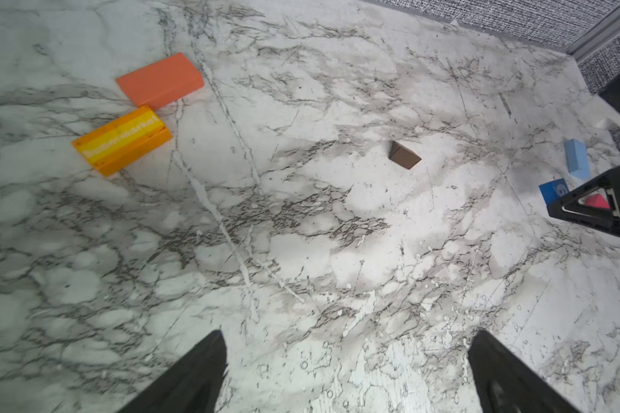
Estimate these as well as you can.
<question>In this photo, which edge of the orange slab at (160, 80) faces toward the brown block at (404, 156): left or right?</question>
<answer>Right.</answer>
<question>When shrinking the frame from the right edge only, which survives the crop longest, the orange slab at (160, 80) or the brown block at (404, 156)?</question>
<answer>The orange slab.</answer>
